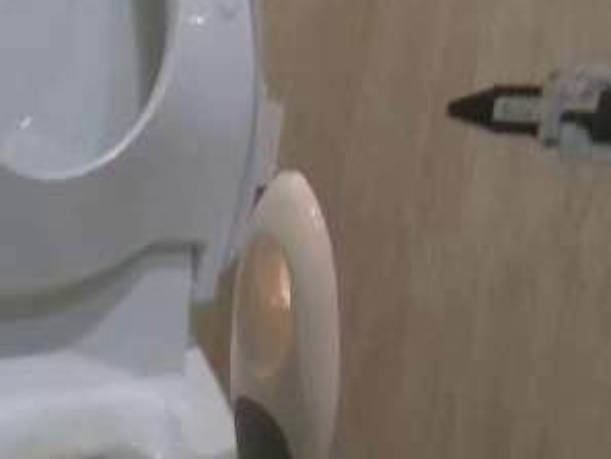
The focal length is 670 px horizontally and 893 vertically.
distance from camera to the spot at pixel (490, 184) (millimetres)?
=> 756
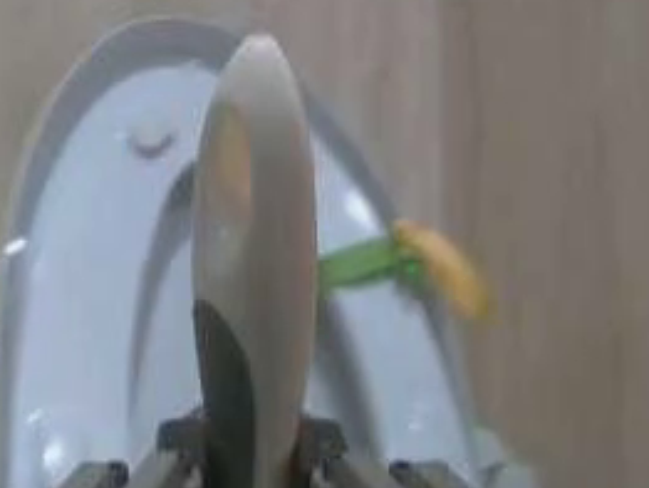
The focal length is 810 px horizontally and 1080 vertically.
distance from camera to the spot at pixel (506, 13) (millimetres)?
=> 1056
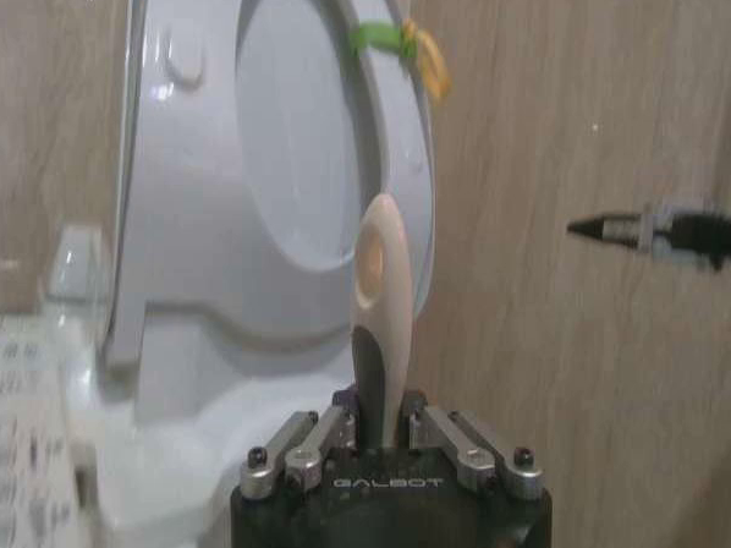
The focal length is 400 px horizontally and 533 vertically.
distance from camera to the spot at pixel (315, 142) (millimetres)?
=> 505
